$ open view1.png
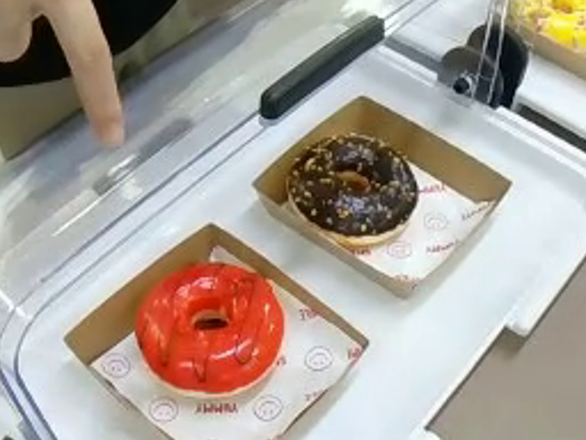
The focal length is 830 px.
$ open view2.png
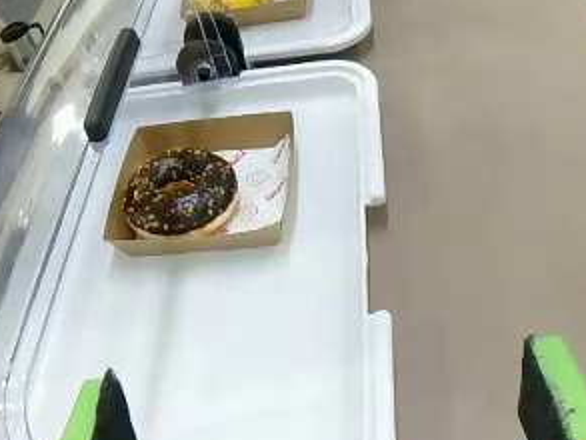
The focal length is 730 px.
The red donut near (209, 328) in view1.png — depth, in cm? 52.9 centimeters
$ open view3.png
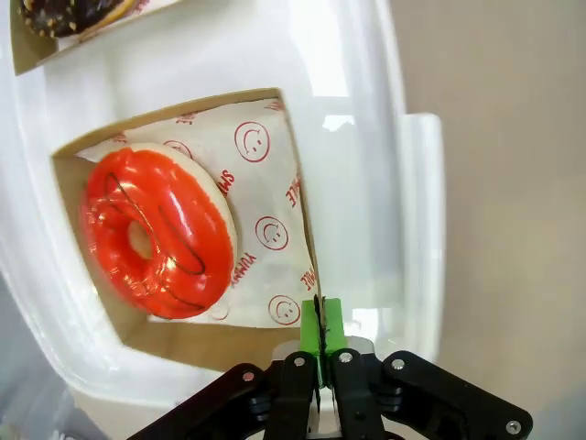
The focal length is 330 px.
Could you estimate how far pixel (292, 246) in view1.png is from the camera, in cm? 58.4 centimeters
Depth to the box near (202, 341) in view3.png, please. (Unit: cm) 20.3 centimeters
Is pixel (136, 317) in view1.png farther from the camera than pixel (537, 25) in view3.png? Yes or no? yes
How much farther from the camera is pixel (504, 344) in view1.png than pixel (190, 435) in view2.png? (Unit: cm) 9.0 centimeters
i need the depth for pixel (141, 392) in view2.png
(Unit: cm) 48.0 centimeters
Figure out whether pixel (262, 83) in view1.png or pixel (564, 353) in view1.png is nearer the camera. pixel (262, 83) in view1.png
